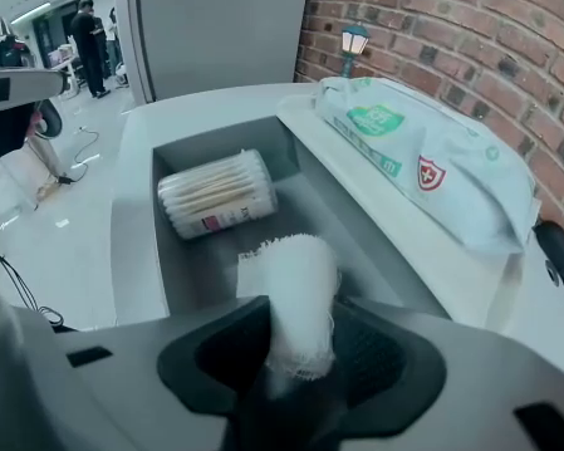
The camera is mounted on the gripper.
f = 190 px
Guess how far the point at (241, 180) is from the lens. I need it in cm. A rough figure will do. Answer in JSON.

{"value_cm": 13}

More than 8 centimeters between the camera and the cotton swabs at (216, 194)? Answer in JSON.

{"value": true}

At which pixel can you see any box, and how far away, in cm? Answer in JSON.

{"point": [133, 244], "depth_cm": 16}

